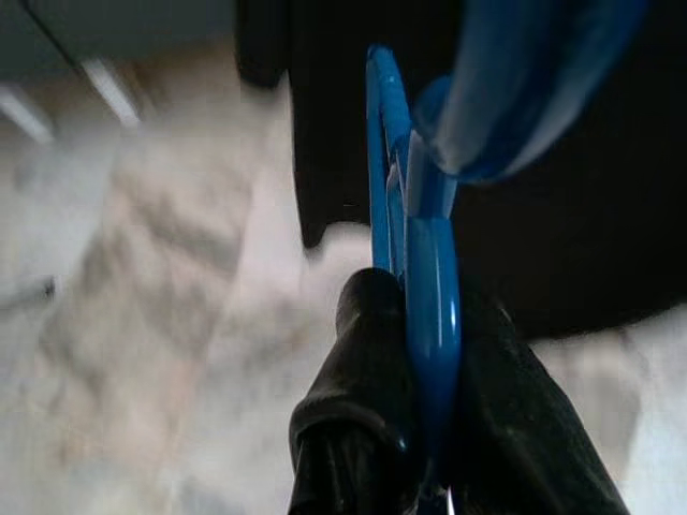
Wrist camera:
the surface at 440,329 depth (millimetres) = 63
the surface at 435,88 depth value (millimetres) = 67
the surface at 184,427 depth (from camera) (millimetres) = 695
